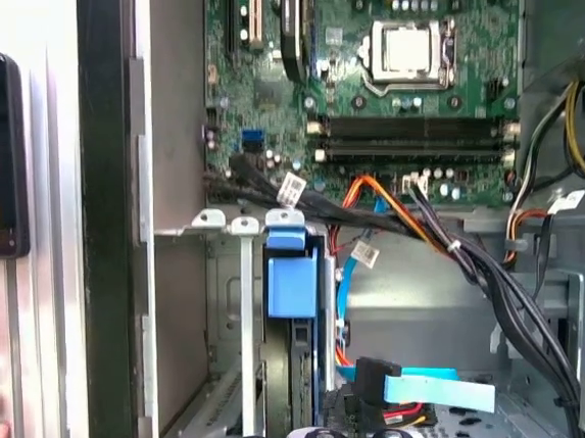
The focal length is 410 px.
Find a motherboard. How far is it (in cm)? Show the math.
Position in the image: (395, 91)
Opposite edges: (206, 103), (517, 103)
Span in pixels = 517 - 206 = 311 px
Actual span ≈ 24.2 cm
Depth = focal length × actual span / span in pixels = 410 × 24.2 / 311 = 31.9 cm
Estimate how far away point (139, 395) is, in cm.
17.2
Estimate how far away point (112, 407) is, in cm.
16.7
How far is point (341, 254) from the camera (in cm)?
28.5
